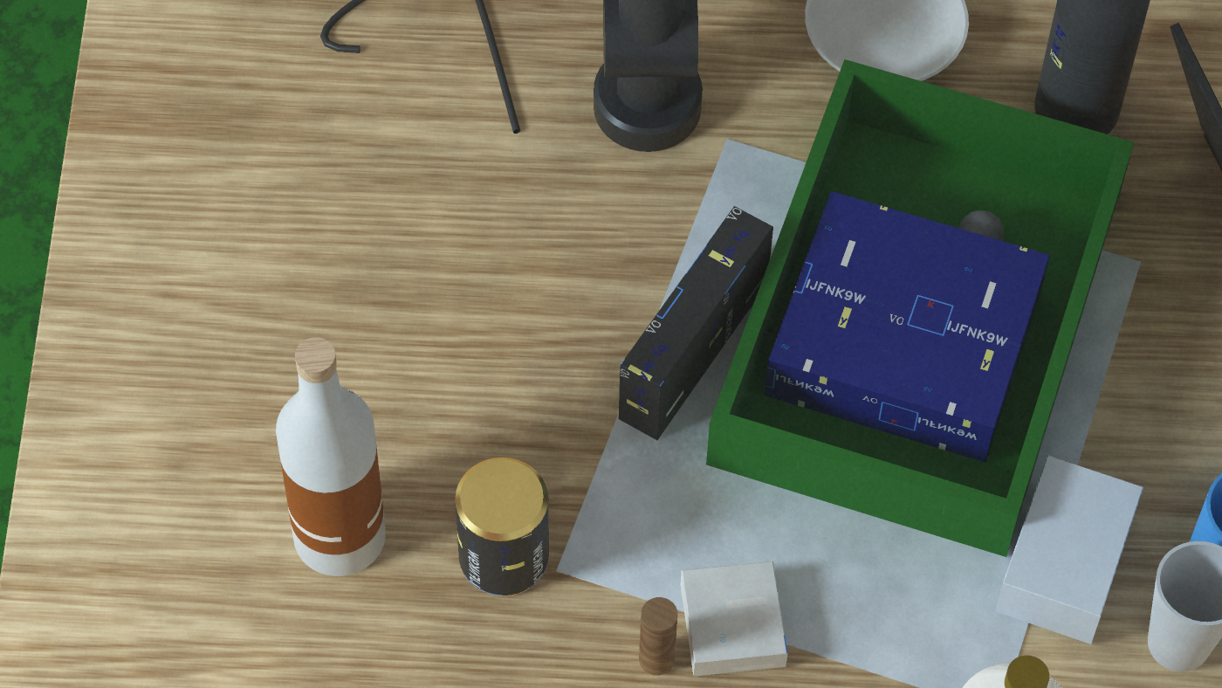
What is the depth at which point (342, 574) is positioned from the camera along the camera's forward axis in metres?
2.648

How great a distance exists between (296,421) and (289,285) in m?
0.336

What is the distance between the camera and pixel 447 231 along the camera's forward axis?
9.239ft

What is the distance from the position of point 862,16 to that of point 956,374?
0.415m

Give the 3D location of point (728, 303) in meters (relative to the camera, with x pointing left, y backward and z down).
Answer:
(-0.098, -2.701, -0.034)

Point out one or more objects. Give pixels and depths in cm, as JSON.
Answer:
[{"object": "box", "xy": [906, 326], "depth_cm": 269.9}]

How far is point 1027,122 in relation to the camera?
9.146 ft

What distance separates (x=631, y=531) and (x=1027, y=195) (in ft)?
1.571

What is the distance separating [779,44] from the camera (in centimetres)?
291.8

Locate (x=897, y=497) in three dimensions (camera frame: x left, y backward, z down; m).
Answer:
(-0.234, -2.640, 0.125)

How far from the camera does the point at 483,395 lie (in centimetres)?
273.6

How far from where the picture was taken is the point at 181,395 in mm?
2732

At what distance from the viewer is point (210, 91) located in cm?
288.6

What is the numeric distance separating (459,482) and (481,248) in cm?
30.2

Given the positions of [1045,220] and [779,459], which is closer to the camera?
[779,459]

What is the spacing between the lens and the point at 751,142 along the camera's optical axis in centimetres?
286.6

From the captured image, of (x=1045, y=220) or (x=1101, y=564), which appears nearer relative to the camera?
(x=1101, y=564)

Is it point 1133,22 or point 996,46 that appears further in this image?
point 996,46
